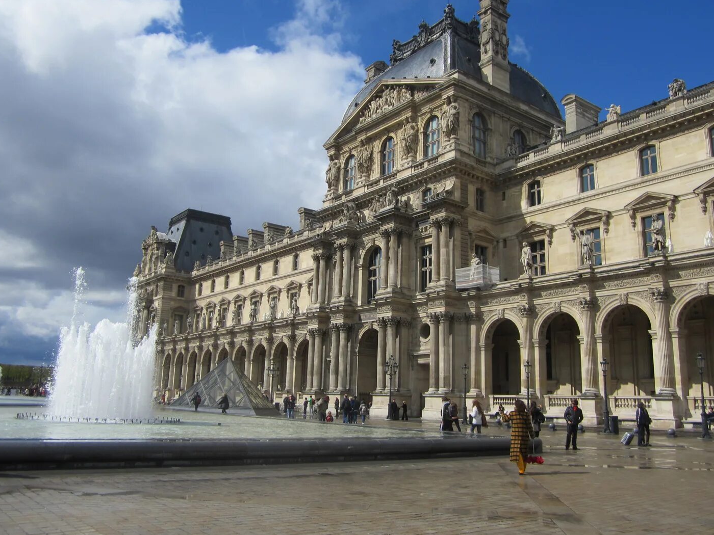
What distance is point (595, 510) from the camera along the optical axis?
961 centimetres

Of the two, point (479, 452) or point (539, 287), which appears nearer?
point (479, 452)

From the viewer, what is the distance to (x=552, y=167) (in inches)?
1583

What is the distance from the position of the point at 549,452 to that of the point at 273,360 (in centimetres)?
4311

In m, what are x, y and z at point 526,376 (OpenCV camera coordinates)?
(9.13, 5.87, 34.84)

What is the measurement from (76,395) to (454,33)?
35.7 meters

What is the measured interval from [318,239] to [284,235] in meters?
22.3

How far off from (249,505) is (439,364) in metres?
30.9

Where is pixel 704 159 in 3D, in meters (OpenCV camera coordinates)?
(17.69, -5.53, 32.73)

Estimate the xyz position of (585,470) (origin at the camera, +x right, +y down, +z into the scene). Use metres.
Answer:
(5.23, 4.64, 14.77)

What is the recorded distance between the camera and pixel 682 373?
29241 millimetres

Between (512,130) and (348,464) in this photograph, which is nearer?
(348,464)

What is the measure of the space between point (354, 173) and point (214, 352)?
1131 inches

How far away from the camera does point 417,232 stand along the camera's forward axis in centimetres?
4376

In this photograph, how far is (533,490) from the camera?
11.5 meters

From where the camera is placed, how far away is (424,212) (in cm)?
4269

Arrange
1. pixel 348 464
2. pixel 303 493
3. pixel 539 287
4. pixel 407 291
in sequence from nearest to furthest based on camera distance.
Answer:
pixel 303 493, pixel 348 464, pixel 539 287, pixel 407 291

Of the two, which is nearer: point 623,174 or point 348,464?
point 348,464

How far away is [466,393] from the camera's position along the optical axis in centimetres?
3816

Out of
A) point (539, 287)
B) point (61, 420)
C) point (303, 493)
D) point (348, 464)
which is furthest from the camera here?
point (539, 287)

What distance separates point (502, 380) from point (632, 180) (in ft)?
48.2

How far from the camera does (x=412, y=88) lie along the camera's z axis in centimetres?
4703

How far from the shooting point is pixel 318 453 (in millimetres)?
15027
